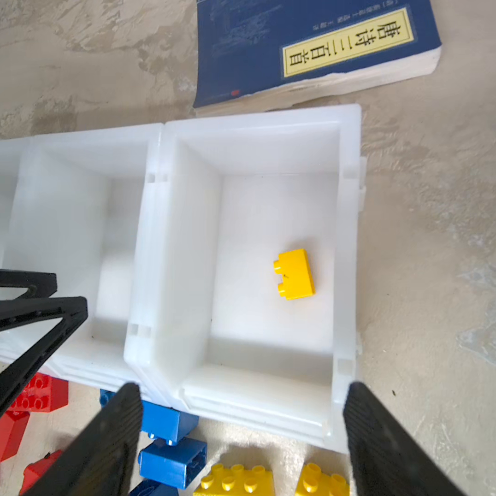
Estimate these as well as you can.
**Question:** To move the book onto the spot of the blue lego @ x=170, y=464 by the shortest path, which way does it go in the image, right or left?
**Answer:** Left.

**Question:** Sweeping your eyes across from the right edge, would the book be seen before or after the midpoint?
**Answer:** Before.

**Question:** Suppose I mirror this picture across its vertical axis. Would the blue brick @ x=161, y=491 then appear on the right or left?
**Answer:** Right.

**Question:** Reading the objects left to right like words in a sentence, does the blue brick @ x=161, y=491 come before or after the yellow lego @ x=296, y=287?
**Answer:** Before.

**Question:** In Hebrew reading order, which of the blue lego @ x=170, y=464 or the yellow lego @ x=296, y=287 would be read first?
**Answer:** The yellow lego.

